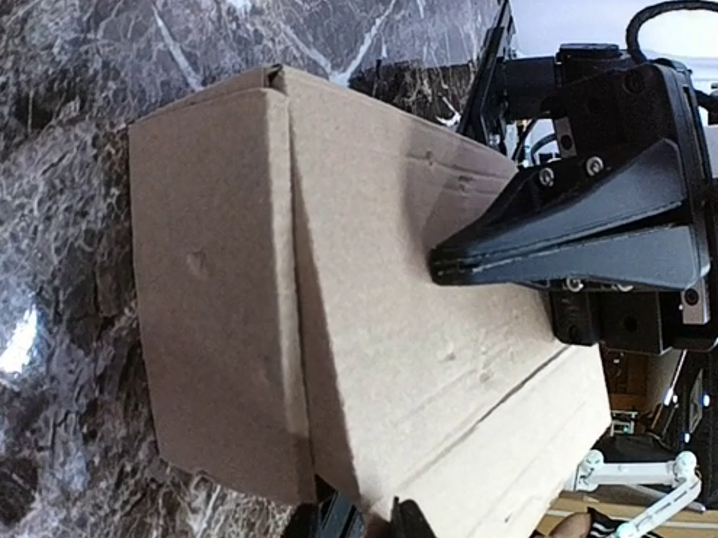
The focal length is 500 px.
Where along the depth axis is pixel [83, 327], counting from the camera? Answer: The camera sees pixel [83, 327] at a depth of 10.5 cm.
Let me know the depth of pixel [448, 28]. Answer: From the lens, pixel [448, 28] is about 34.4 cm away.
Estimate how far from the lens pixel [356, 487] is. Answer: In this image, the depth of pixel [356, 487] is roughly 9.2 cm.
At what distance from the camera does pixel [460, 168] appear? Answer: The depth of pixel [460, 168] is 14.6 cm.
